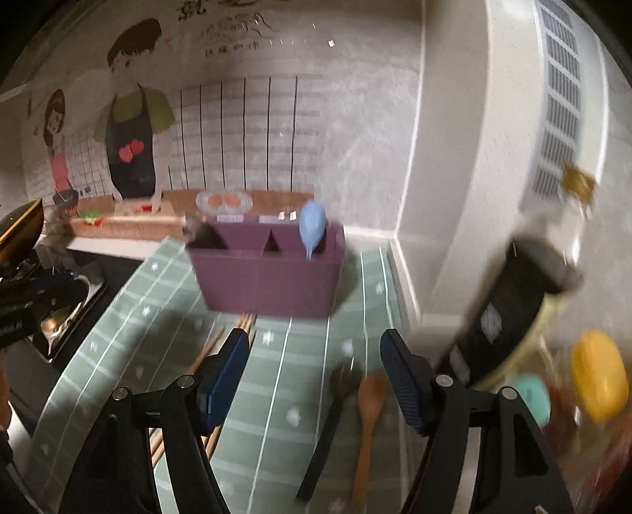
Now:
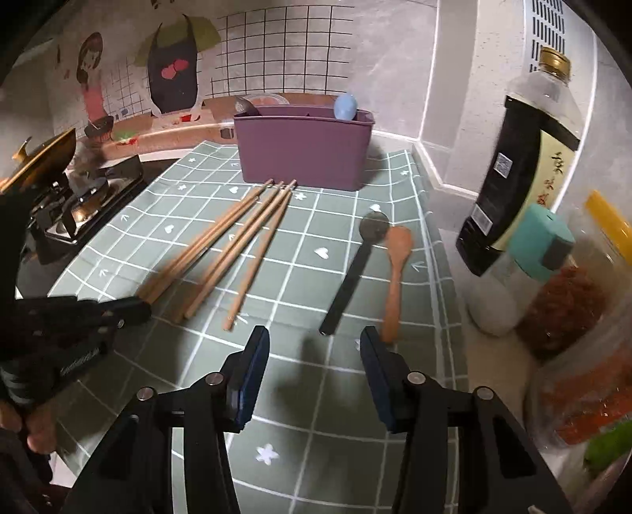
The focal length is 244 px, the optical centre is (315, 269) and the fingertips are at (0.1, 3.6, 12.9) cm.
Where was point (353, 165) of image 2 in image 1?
[322, 300]
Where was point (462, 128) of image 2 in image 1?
[452, 251]
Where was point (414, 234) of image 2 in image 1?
[388, 386]
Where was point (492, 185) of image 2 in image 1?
[476, 339]
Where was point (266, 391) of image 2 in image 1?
out of view
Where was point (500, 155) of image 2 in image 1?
[490, 307]
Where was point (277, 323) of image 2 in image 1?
[257, 493]
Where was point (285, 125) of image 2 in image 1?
[245, 263]
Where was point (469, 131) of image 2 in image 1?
[459, 254]
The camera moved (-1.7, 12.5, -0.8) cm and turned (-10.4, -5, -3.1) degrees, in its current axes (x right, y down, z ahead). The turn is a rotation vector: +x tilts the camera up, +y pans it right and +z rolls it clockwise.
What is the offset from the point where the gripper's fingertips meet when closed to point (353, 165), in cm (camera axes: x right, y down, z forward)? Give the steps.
Same point in image 1: (322, 300)
Lens distortion: too large to triangulate
Depth ~ 30.1 cm
Right of the camera ~ 5.1 cm
Down from the camera ~ -13.9 cm
From the fingertips = (right, down, depth) - fingertips = (5.1, -13.9, 30.1) - (0.1, 3.6, 12.9) = (5.0, -17.5, 17.2) cm
Would closing now pinch that exact spot? no
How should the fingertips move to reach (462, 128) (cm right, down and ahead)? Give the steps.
Same point in image 1: (452, 251)
Lens distortion: too large to triangulate
Depth ~ 20.2 cm
Right of the camera ~ 16.5 cm
Down from the camera ~ -15.7 cm
From the fingertips = (right, down, depth) - fingertips = (16.5, -15.7, 20.2) - (0.1, 3.6, 12.9) = (16.4, -19.3, 7.3) cm
Would closing now pinch that exact spot? no
